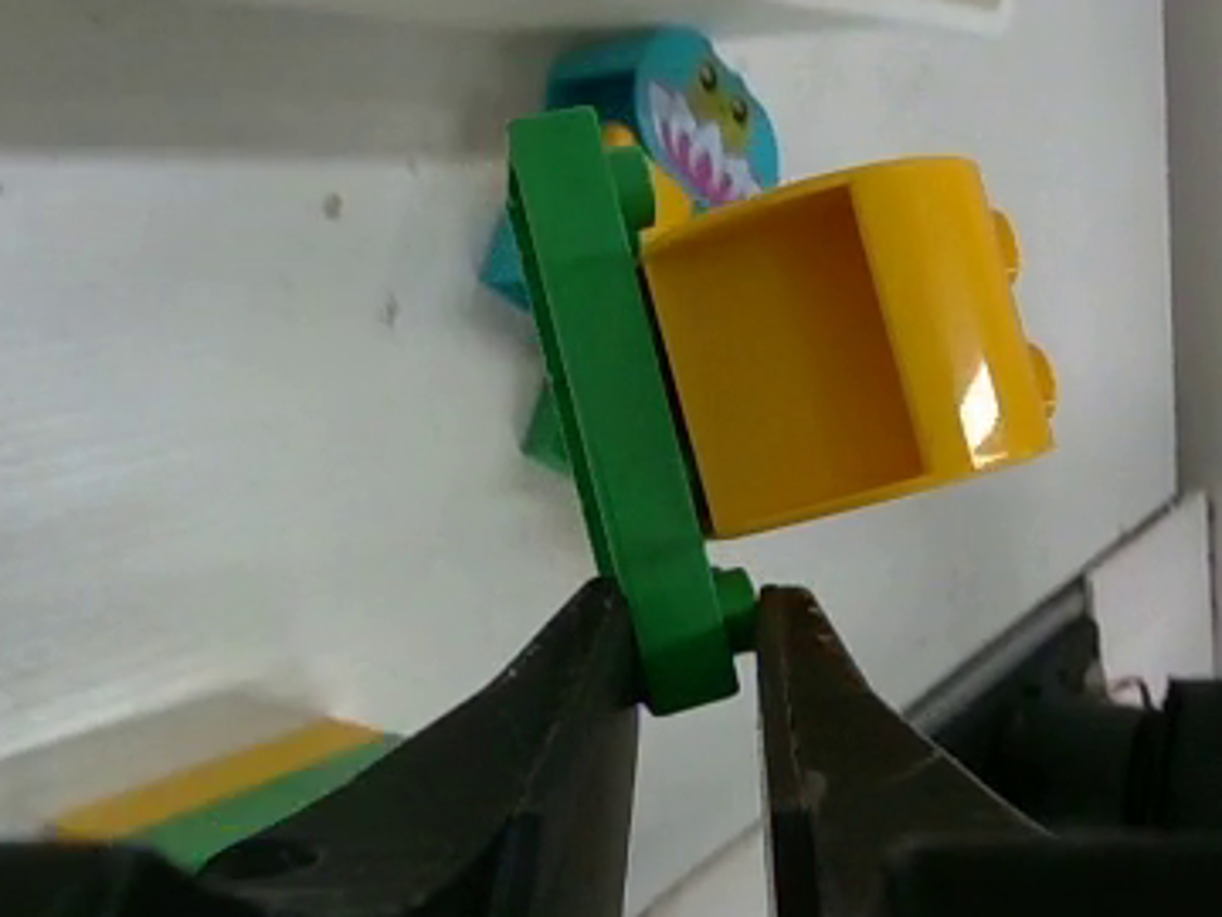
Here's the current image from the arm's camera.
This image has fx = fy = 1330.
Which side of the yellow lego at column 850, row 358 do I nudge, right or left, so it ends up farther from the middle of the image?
Left.

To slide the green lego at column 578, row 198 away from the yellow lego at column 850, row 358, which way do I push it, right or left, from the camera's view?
Left.

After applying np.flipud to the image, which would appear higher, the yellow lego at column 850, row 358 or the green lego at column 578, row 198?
The yellow lego.

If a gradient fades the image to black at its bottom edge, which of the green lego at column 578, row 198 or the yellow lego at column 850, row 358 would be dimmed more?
The yellow lego.

